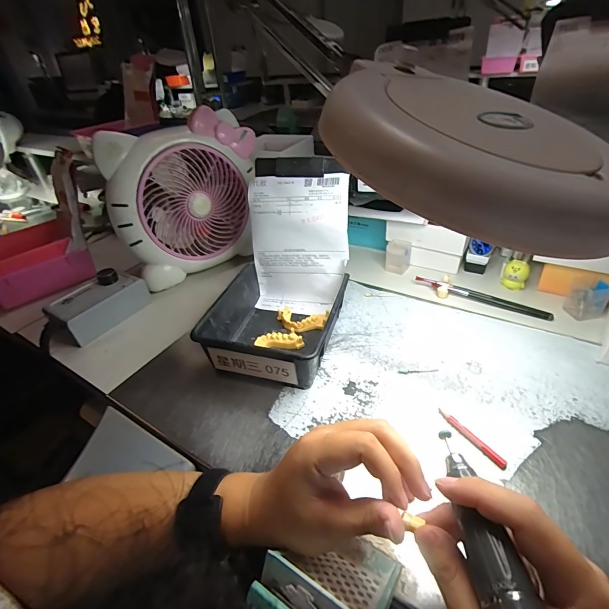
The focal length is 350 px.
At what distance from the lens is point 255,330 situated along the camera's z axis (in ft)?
1.714

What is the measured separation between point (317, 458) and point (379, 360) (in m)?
0.234

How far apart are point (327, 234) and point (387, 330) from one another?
160 mm

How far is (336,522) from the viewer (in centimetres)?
22.7

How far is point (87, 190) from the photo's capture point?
3.541 ft

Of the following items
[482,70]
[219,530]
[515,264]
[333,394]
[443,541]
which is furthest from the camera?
[482,70]

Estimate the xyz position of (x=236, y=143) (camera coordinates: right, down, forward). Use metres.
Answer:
(-0.120, -0.282, 0.615)

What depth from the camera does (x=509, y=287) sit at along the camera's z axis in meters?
0.550

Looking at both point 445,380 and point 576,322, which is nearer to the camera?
point 445,380

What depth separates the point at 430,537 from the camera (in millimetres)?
202

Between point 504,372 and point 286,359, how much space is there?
0.843ft

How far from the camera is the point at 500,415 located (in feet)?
1.223

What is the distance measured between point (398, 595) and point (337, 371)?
0.744ft

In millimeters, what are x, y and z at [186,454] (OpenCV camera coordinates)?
(-124, 158, 370)

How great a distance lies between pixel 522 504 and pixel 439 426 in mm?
197

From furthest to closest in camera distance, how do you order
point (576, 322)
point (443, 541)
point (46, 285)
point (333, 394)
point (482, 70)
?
point (482, 70) → point (46, 285) → point (576, 322) → point (333, 394) → point (443, 541)

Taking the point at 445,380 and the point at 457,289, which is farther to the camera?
the point at 457,289

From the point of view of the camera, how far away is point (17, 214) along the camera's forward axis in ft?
3.066

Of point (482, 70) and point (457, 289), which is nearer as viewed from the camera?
point (457, 289)

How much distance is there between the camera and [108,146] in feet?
1.735

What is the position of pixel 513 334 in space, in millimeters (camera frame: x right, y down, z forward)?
(273, 39, 460)

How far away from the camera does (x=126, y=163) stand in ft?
1.747

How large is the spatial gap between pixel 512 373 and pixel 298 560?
0.314 metres
